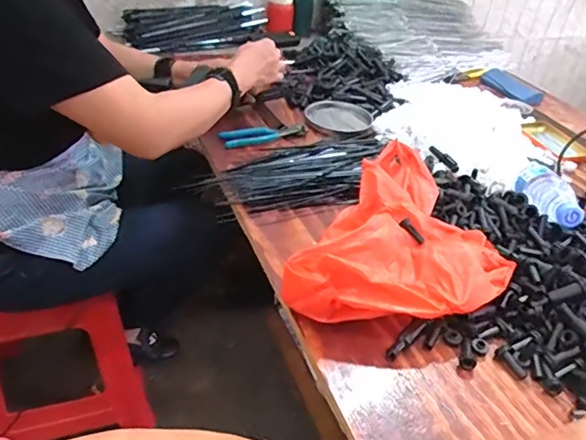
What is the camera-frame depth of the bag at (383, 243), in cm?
61.0
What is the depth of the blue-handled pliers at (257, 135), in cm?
92.2
